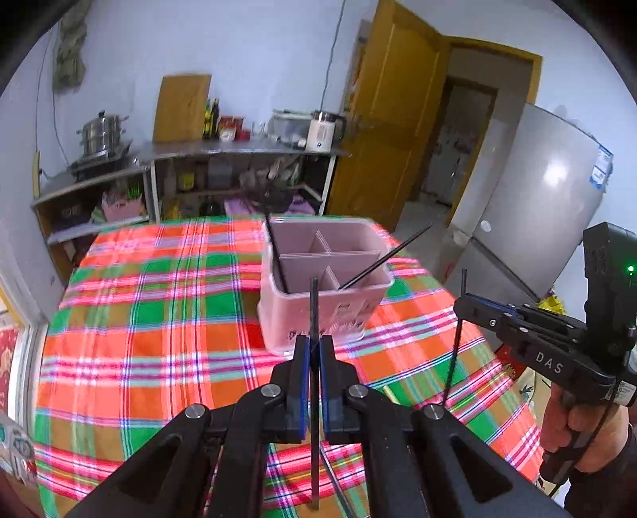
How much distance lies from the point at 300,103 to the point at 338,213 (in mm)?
869

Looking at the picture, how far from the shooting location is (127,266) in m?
0.351

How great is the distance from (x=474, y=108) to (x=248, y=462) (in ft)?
12.642

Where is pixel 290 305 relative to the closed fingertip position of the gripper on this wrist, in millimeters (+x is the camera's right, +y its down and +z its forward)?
(-25, -8, 115)

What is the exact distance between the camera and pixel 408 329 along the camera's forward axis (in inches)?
14.71

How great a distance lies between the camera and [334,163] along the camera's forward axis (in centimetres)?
145.1

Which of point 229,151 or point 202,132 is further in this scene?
point 202,132

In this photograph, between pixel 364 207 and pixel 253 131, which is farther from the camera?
pixel 364 207

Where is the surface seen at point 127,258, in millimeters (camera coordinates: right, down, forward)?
(-363, -40, 371)

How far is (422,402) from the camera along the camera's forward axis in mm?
279

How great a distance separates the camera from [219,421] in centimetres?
6.4

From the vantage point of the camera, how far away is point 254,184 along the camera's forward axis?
1.458 m

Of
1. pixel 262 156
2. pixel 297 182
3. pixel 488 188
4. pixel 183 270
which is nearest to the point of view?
pixel 183 270

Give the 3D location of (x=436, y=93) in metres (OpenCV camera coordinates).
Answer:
(0.967, -1.485, 1.355)

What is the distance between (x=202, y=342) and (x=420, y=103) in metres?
2.019

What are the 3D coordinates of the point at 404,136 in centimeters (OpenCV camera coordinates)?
(67.3, -107.5, 153.8)

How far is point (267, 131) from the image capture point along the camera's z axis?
141.5 cm

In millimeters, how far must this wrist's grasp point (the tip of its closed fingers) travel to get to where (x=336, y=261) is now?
170

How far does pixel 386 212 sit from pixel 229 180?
1.318m

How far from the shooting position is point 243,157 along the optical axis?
1425 mm

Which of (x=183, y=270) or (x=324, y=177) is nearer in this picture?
(x=183, y=270)

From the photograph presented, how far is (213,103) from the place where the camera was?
1108mm

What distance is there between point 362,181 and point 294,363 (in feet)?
5.791

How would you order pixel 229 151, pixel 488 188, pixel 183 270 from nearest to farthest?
pixel 183 270
pixel 229 151
pixel 488 188

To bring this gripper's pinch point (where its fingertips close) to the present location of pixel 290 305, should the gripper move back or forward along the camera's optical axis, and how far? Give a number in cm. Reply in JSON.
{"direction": "forward", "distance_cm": 11.5}

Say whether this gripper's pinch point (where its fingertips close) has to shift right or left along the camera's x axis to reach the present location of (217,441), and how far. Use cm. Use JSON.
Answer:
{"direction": "left", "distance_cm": 3.1}

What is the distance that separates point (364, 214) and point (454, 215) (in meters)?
1.654
